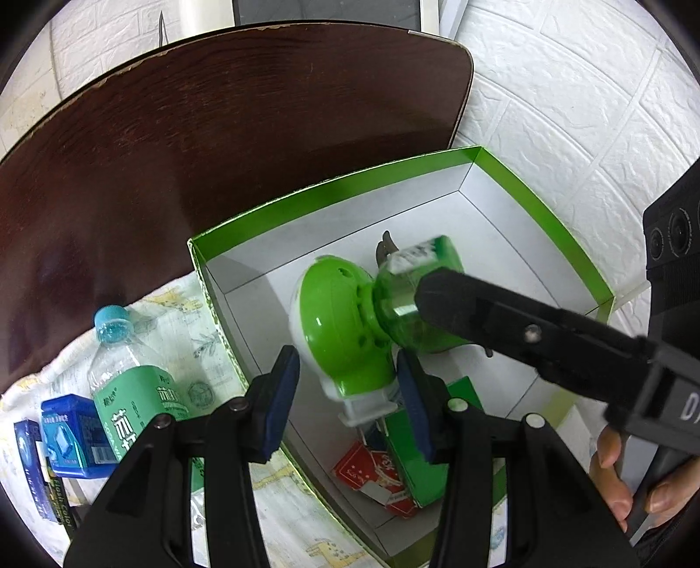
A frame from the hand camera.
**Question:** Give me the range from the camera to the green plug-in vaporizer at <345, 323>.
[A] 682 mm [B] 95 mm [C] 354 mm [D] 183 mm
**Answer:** B

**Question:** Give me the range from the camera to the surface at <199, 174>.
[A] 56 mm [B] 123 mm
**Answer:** B

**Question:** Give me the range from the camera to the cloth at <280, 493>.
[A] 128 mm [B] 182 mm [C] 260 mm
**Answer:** A

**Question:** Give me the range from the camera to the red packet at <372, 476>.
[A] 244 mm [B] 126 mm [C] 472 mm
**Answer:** B

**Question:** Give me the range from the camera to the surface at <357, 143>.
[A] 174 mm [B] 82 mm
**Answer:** A

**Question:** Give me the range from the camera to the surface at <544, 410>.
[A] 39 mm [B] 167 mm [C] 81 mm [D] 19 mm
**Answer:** B

